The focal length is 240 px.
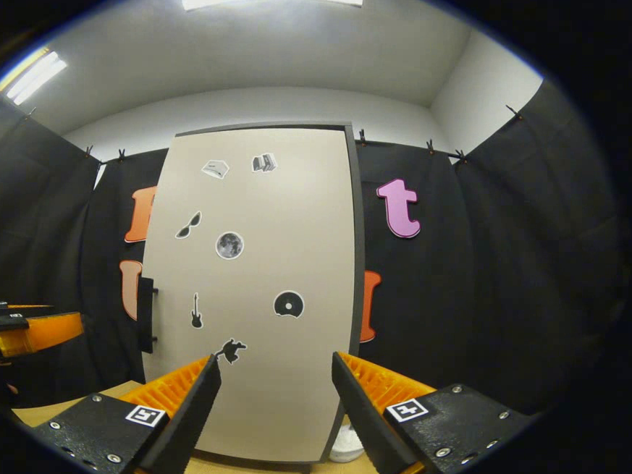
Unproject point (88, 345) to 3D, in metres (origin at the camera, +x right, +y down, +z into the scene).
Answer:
(-0.738, 0.411, 0.401)

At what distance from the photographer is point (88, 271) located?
1.576 ft

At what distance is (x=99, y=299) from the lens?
1.588 feet

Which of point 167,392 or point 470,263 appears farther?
point 470,263

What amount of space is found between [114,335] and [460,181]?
159.1 cm

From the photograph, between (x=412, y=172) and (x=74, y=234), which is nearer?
(x=74, y=234)

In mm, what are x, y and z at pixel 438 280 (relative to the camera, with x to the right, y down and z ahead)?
(515, 188, 852)

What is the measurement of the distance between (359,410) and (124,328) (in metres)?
0.829

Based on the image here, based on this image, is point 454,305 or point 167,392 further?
point 454,305

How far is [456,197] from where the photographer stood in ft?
2.998

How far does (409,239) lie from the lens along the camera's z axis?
0.892 metres

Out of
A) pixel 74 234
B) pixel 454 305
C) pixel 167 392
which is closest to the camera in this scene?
pixel 167 392

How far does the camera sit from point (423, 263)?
874 mm

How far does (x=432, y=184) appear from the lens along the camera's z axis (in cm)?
95.3

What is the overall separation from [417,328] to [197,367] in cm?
91.0

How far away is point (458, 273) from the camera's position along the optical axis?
0.839 meters

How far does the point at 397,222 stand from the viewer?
88.5 cm

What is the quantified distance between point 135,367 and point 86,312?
0.945 ft

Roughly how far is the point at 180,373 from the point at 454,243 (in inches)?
40.71

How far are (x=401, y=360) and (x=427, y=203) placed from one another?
2.443 ft

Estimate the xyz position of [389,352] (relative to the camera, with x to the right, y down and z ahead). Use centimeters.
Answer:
(31.5, 49.9, 78.2)

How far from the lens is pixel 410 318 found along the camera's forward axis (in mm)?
818

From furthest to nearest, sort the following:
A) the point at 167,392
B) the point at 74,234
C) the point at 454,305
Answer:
the point at 454,305, the point at 74,234, the point at 167,392
